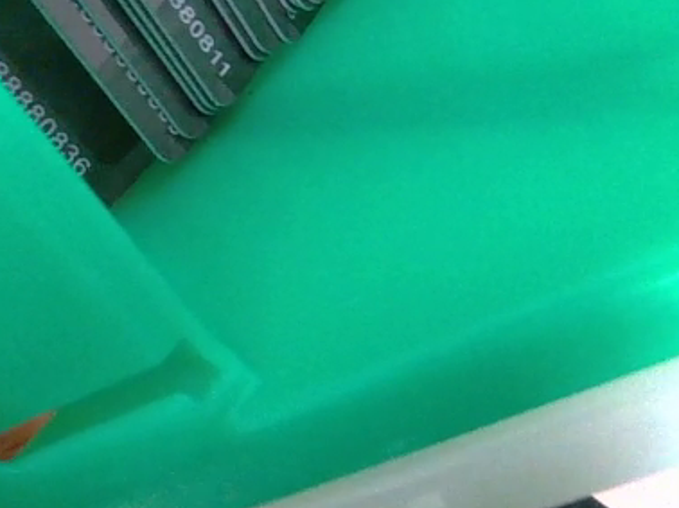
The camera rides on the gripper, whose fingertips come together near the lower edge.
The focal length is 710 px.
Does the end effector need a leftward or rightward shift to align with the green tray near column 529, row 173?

Right

